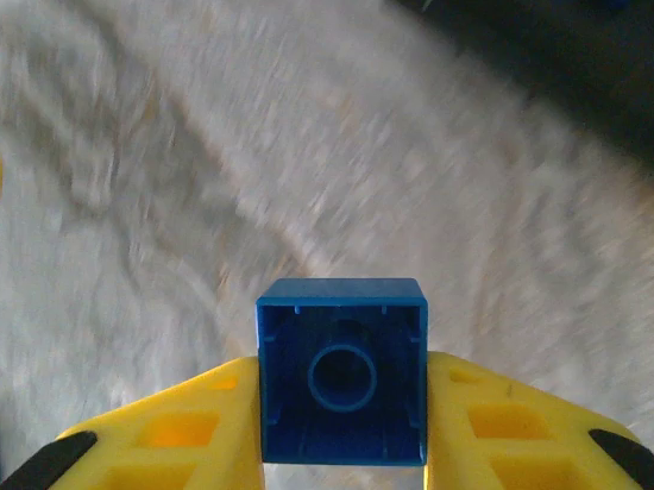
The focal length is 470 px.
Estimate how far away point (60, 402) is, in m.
0.172
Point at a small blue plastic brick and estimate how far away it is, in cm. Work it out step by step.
Pixel: (341, 341)
Opposite edges: (261, 372), (425, 372)
Apparent size = 425 - 261 = 164 px
Real size ~ 2.9 cm
Distance from the camera = focal length * real size / apparent size = 470 * 2.9 / 164 = 8.3 cm
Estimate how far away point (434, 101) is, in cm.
17.5
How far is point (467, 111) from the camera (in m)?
0.174
